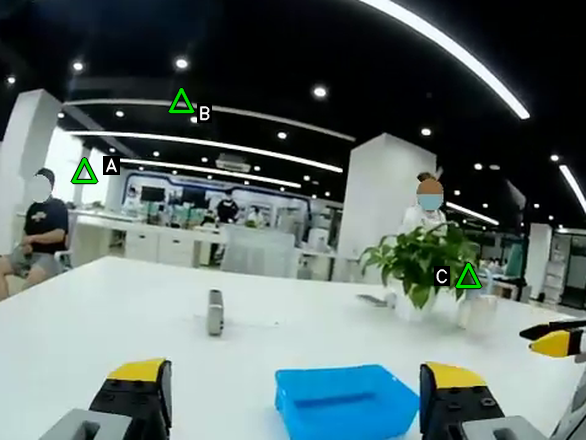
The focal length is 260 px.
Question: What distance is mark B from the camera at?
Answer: Approximately 337 centimeters

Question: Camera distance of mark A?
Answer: Approximately 431 centimeters

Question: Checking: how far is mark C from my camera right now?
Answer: Approximately 66 centimeters

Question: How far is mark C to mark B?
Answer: Approximately 404 centimeters

